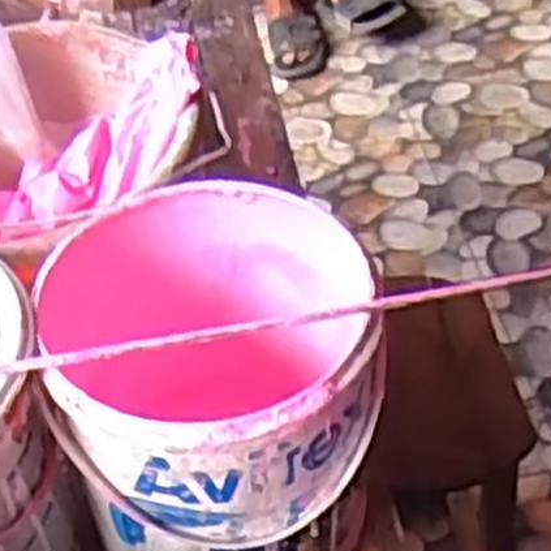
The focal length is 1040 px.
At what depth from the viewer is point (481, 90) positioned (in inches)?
89.52

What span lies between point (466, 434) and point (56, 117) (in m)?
0.551

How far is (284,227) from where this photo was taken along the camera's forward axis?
618mm

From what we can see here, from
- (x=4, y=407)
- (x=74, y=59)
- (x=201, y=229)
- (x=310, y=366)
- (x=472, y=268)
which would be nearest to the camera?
(x=4, y=407)

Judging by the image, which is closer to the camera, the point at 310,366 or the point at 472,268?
the point at 310,366

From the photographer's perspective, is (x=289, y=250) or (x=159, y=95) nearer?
(x=289, y=250)

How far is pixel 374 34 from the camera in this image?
7.727 feet

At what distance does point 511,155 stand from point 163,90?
1.503m

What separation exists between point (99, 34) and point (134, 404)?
10.95 inches

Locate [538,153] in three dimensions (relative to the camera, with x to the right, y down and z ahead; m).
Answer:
(0.512, -0.236, 2.116)

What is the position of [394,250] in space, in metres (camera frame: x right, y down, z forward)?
(0.212, -0.042, 1.908)

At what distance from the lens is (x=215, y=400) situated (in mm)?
717

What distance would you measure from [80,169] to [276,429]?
1.112 ft

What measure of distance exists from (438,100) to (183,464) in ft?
6.023

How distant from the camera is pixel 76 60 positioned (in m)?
0.810

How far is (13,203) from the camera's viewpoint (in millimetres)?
765

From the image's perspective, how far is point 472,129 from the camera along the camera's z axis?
2179mm

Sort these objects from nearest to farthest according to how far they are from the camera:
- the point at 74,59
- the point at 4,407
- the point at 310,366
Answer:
the point at 4,407
the point at 310,366
the point at 74,59

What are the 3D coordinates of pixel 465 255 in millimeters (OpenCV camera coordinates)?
(340, -33, 1913)

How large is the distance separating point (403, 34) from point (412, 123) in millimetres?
288

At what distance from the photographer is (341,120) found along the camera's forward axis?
221.4 centimetres

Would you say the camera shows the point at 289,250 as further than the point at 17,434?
Yes

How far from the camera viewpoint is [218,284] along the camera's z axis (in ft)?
2.172
